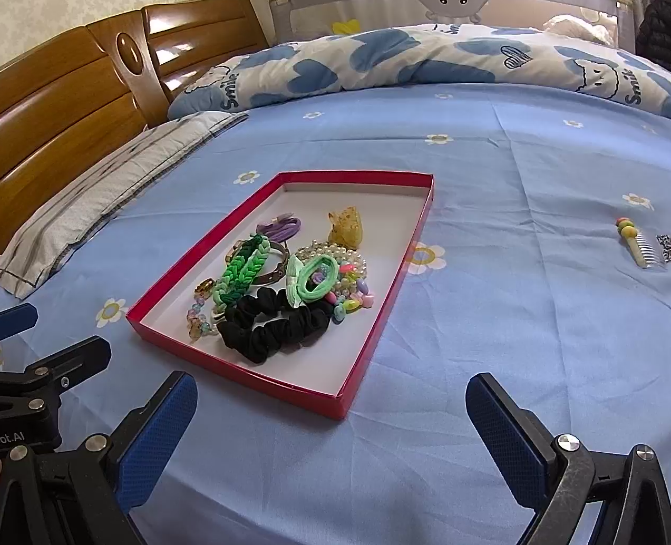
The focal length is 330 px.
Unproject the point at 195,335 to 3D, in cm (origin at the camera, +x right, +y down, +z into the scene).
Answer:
(-11.6, 5.2, 24.9)

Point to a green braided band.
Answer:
(243, 272)

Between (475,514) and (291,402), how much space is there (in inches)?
5.04

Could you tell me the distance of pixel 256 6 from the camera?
1340 millimetres

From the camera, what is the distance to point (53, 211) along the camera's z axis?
1.689 feet

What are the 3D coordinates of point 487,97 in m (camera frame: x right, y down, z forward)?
(0.373, -0.430, 0.653)

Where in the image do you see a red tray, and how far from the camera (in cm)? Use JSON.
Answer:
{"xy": [371, 339], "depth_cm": 19.8}

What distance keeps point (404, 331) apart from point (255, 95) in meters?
0.922

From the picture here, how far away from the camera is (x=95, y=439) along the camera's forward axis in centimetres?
6.0

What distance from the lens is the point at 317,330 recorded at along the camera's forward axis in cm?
22.3

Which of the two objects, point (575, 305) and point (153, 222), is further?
point (153, 222)

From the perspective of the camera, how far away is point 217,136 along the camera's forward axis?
0.770m

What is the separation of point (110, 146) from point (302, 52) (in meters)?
0.701

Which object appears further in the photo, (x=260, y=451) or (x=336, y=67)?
(x=336, y=67)

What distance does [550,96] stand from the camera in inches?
24.44

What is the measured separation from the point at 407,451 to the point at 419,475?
0.053 feet

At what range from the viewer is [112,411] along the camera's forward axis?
0.200 meters

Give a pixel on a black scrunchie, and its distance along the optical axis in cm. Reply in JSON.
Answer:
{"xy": [270, 327], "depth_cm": 22.6}

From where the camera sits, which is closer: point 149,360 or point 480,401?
point 480,401

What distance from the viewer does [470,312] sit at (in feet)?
0.742
